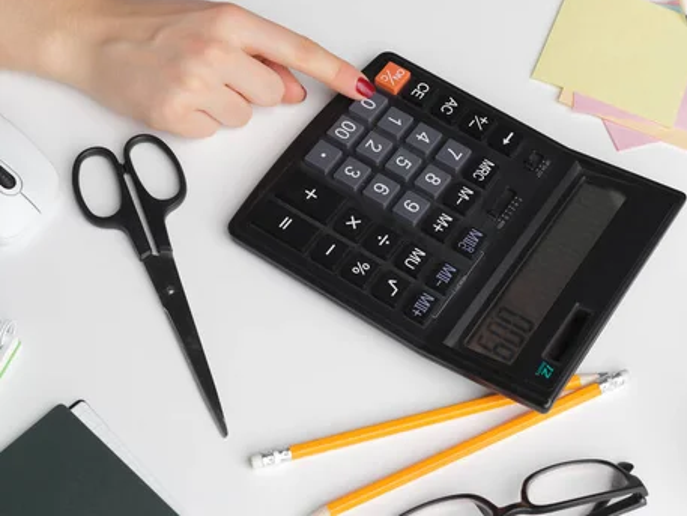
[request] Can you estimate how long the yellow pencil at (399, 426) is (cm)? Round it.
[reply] around 18 centimeters
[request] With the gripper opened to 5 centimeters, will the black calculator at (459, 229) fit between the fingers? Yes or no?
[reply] no
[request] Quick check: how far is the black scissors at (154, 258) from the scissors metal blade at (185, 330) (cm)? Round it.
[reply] around 4 centimeters
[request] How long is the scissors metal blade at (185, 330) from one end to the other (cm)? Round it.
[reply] around 10 centimeters
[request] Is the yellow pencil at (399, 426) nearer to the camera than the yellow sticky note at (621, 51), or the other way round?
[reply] the yellow pencil
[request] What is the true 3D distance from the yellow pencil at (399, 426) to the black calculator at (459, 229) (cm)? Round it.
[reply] around 11 centimeters
